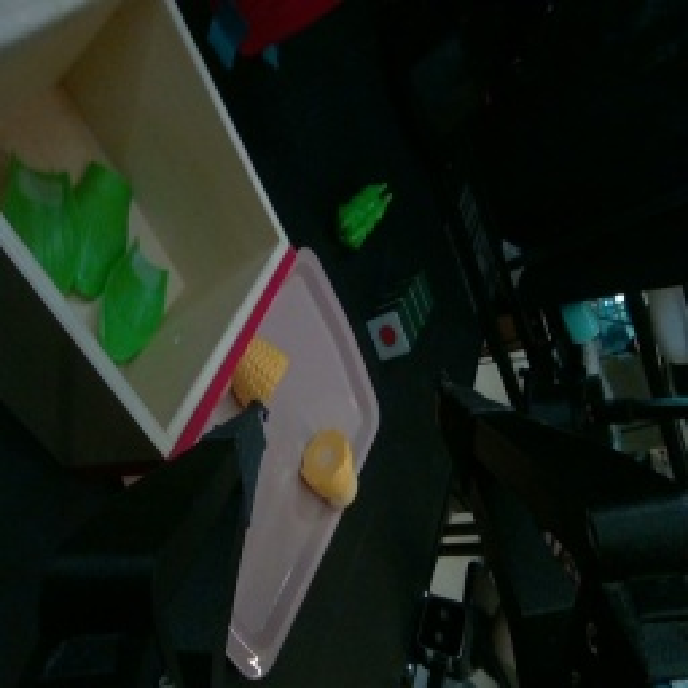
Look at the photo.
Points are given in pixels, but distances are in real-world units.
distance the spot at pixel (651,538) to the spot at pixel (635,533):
0.3 centimeters
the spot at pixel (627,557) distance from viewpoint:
7.2 centimeters
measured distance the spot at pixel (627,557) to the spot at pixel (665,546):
0.7 centimeters
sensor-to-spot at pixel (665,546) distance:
7.2 centimeters
